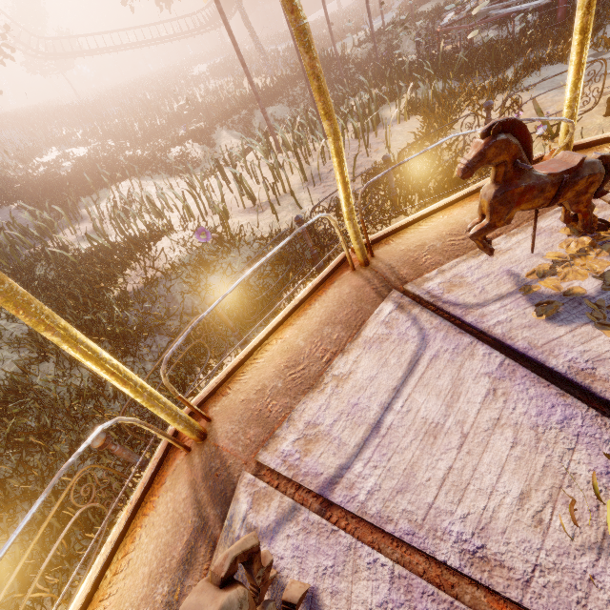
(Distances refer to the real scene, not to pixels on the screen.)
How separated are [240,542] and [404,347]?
4.73ft

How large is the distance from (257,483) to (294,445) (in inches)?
11.5

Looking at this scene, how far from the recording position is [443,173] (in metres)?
5.43

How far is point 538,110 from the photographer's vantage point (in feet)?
17.9

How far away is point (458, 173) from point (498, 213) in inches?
15.0

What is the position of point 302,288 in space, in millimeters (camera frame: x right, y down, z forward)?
(-46, -325, 5949)

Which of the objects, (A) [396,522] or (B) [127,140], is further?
(B) [127,140]

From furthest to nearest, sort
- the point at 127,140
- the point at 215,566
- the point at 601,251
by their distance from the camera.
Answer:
the point at 127,140, the point at 601,251, the point at 215,566

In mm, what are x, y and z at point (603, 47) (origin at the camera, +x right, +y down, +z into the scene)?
(7317, -6313, 7469)

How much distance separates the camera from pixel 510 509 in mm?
1324

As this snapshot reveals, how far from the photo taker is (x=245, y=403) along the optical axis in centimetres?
217

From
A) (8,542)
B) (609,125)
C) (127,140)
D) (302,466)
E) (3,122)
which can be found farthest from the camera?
(3,122)

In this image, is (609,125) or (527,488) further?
(609,125)

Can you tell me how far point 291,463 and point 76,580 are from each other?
3.21 metres

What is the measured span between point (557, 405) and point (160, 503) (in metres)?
2.28

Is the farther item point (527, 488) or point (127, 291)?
point (127, 291)

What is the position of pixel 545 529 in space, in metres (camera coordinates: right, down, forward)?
(0.98, 0.91, 1.24)

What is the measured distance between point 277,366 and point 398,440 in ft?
3.25

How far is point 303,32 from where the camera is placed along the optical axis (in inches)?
67.3

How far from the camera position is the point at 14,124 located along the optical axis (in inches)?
1323

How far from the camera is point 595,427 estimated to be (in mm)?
1394

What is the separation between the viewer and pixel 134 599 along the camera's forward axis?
154 cm

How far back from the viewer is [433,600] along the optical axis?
47.3 inches
